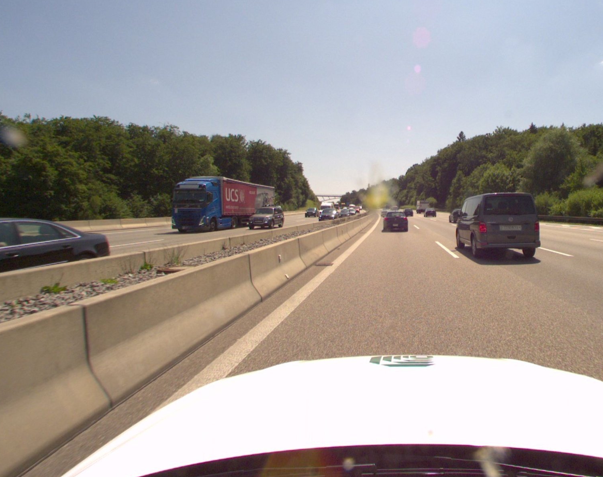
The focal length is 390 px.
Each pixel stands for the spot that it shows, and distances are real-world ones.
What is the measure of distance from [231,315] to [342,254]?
7.97 meters

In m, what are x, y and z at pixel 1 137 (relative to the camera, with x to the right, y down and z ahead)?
(-53.30, -19.02, 86.82)

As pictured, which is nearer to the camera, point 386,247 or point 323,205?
point 386,247

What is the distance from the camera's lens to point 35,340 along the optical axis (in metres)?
3.17

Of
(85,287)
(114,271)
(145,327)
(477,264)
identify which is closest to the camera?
(145,327)

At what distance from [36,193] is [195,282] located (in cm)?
8400

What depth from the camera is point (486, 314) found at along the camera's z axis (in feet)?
17.0

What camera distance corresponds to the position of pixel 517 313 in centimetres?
516

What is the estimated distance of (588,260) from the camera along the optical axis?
375 inches

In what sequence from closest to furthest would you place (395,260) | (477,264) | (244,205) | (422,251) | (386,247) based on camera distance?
1. (477,264)
2. (395,260)
3. (422,251)
4. (386,247)
5. (244,205)

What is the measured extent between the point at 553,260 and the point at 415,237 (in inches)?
405

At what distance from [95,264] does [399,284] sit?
4.97 metres

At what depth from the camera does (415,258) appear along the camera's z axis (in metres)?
11.6

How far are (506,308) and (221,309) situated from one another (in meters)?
4.06

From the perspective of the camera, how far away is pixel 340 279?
8.71 meters

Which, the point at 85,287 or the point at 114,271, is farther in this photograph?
the point at 114,271

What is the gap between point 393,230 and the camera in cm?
2754

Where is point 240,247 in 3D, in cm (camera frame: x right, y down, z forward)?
(-146, 21, 1107)

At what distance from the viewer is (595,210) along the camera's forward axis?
4009 centimetres

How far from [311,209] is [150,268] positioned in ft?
218

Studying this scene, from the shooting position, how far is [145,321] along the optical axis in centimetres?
427

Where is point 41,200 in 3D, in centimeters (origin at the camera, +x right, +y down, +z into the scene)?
(-4301, -699, 8022)

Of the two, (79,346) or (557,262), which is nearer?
(79,346)
